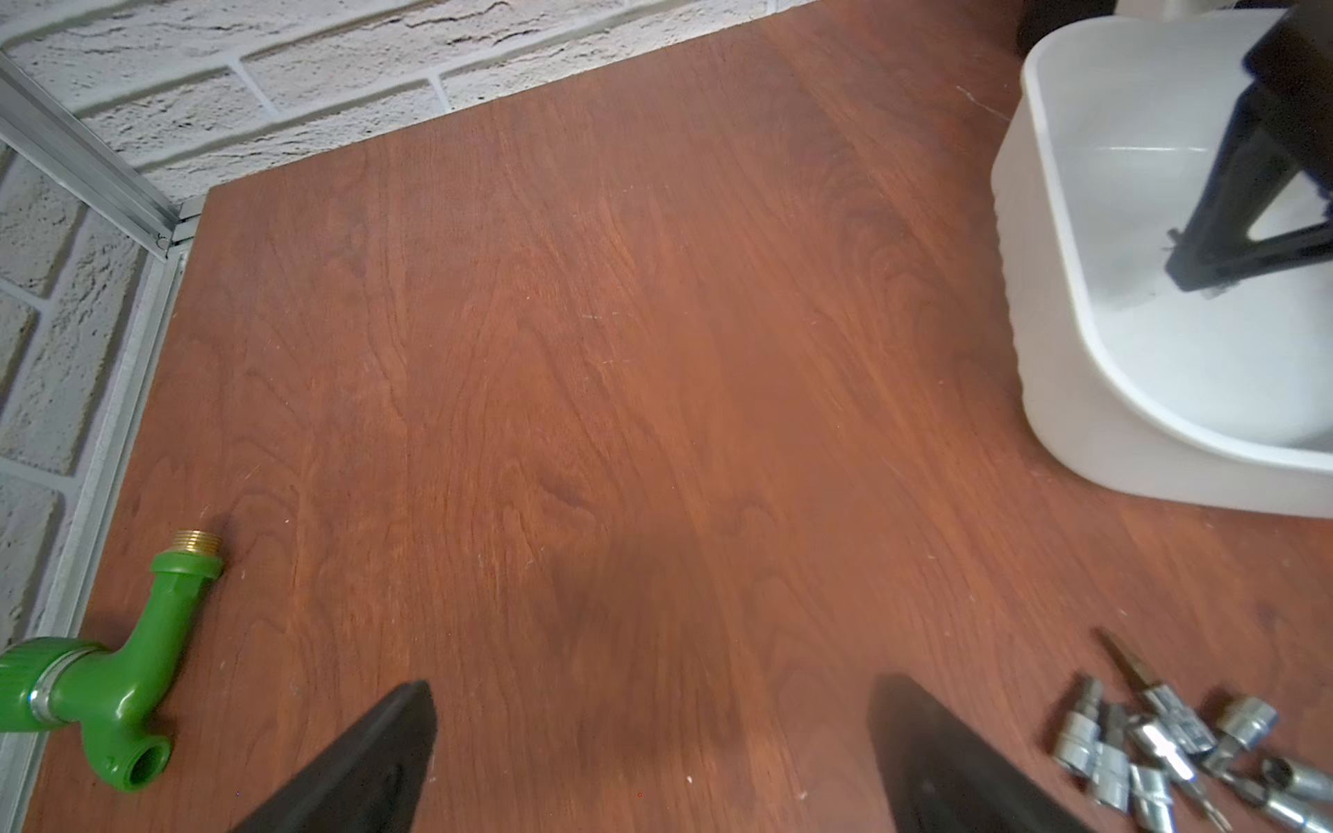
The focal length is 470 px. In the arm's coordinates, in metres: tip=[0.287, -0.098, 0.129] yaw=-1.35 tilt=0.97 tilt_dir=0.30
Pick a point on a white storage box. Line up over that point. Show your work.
White storage box: pixel (1177, 389)
Spot straight below the gripper: (695, 690)
Offset right in the picture ≈ 0.240 m
Offset up in the picture ≈ 0.118 m
Picture right, in the arm's axes = (cos(yaw), sin(yaw)) = (cos(-1.35), sin(-1.35)) = (0.219, -0.976)
Picture up, in the arm's axes = (-sin(yaw), cos(yaw)) = (0.976, 0.219)
Move = offset right × picture right + offset up × picture up = 0.240 × (0.219, -0.976) + 0.118 × (0.976, 0.219) = (0.168, -0.208) m
Goal = tip + move = (0.287, -0.098) + (0.168, -0.208) = (0.455, -0.306) m
Distance to move = √(0.168² + (-0.208)²) = 0.267 m
Already lined up (within 0.02 m)? 0.267 ≥ 0.02, so no
